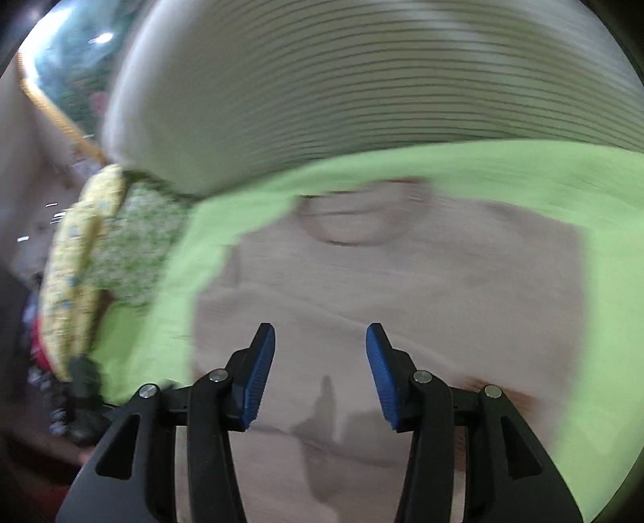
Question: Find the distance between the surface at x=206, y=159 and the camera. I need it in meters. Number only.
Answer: 0.443

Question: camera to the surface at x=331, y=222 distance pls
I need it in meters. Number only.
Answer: 0.319

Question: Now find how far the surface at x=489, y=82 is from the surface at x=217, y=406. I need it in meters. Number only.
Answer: 0.310

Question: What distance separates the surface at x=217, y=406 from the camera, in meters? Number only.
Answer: 0.066

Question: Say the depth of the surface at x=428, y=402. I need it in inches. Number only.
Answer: 2.6

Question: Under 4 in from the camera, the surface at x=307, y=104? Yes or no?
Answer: No

